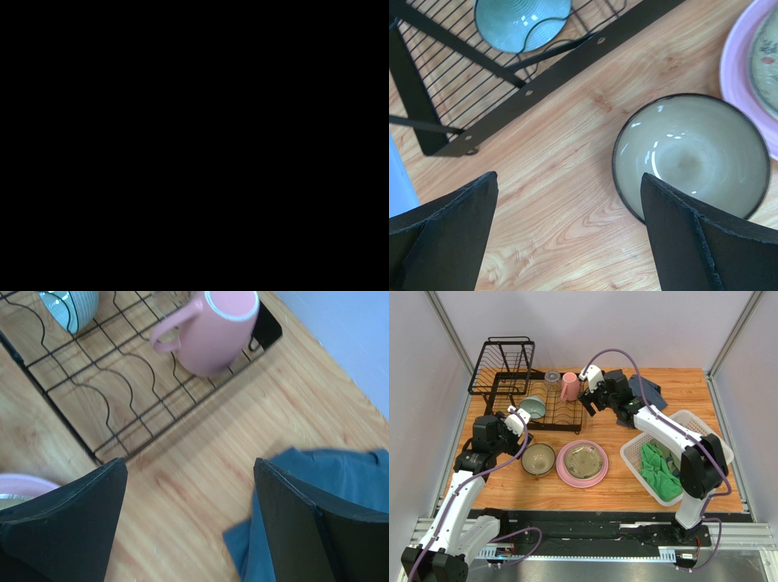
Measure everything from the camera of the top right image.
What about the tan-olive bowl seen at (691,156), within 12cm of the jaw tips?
Nope
